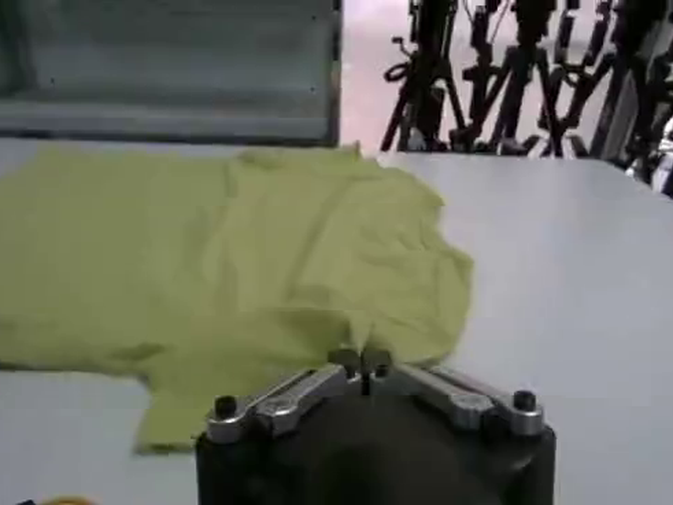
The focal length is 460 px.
ok so the fabric located at x=181, y=260 and the spot at x=657, y=183, which one is further away from the camera in this shot
Answer in a sentence. I'd go with the spot at x=657, y=183.
Camera-wise, the spot at x=302, y=177 or the spot at x=41, y=125, which is closer? Tell me briefly. The spot at x=302, y=177.
From the fabric located at x=181, y=260, how far is the spot at x=657, y=183? Roughly is fine. Tell me briefly. roughly 1.43 metres
Now find how far the spot at x=122, y=284 is from the spot at x=414, y=158. Roughly is fine. Tell me briefly. About 0.45 metres.
Could you estimate how far the spot at x=122, y=284 is from the camera? Roughly is fine. Answer in a sentence. Its depth is about 0.34 metres.
Is the separation between the spot at x=414, y=158 and the camera under 0.3 metres? Return a boolean. false
What's the z-distance of the spot at x=76, y=384 from the camera? Roughly is fine. Answer in a sentence. It's about 0.25 metres away.
What is the distance between the camera and the spot at x=669, y=165? Roughly is fine. Answer in a sentence. The depth is 1.26 metres.
